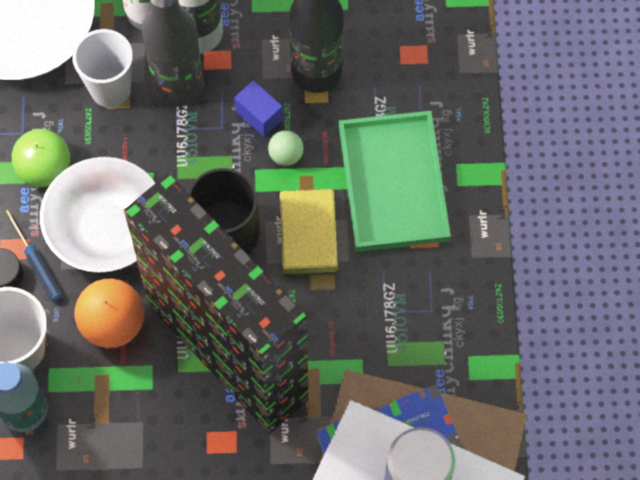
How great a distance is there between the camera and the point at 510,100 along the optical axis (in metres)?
3.02

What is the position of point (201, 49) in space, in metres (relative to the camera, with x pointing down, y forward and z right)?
(-0.224, 2.130, -0.139)

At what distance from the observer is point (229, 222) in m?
2.06

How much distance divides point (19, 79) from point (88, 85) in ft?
0.28

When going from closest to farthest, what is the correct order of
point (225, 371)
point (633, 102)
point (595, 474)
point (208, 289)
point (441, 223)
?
point (208, 289) → point (225, 371) → point (441, 223) → point (595, 474) → point (633, 102)

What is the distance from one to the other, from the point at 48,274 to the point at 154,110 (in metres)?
0.24

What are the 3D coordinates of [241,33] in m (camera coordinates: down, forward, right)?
(-0.245, 2.149, -0.093)

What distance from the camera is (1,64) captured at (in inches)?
83.65

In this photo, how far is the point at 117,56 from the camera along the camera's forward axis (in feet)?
6.87

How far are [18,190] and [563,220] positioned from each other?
3.729 feet

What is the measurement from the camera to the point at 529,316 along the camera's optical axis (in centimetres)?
288.1

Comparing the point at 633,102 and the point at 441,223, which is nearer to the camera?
the point at 441,223

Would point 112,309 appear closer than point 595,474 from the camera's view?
Yes

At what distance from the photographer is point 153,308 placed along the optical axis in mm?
2014

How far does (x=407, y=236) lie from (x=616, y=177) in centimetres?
99.7

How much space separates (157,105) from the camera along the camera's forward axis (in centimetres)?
211.5

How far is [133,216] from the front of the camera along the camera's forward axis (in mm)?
1755
